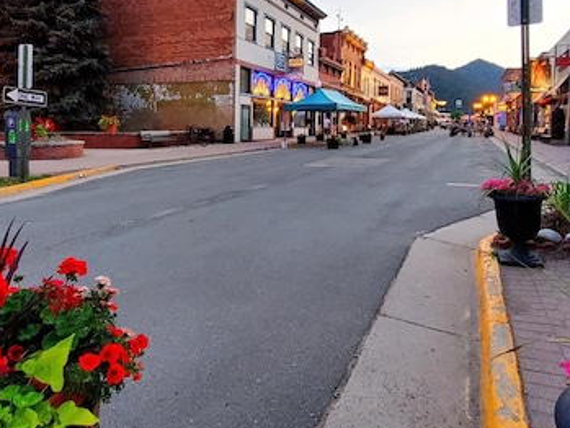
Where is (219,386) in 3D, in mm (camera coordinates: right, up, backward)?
(-396, -1034, -3025)

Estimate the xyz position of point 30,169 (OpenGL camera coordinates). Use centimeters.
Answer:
(-704, 127, -1343)

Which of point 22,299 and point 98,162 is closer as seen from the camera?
point 22,299

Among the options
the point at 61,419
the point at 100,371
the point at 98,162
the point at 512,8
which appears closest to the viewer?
the point at 61,419

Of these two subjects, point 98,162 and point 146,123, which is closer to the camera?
point 98,162

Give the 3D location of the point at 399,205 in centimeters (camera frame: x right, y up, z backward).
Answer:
(213, 19, -911)

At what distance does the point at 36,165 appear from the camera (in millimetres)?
14377

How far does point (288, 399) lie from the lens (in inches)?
114

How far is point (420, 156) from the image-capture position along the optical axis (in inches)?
805

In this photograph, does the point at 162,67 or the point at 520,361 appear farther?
the point at 162,67

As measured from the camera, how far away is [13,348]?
1.64 meters

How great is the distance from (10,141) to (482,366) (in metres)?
11.6

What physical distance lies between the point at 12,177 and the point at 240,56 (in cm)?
1745

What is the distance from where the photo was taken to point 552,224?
606 centimetres

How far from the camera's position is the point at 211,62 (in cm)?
2649

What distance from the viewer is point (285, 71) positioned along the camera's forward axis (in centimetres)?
3126

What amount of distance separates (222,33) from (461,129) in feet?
119

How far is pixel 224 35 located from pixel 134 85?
6.50 meters

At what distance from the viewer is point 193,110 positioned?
2724cm

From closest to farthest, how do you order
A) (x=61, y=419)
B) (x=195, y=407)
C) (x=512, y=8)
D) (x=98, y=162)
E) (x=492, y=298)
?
1. (x=61, y=419)
2. (x=195, y=407)
3. (x=492, y=298)
4. (x=512, y=8)
5. (x=98, y=162)

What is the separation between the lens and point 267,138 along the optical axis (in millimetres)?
30495

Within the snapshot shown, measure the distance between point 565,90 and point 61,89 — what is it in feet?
102

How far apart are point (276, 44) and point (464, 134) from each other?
27785 mm
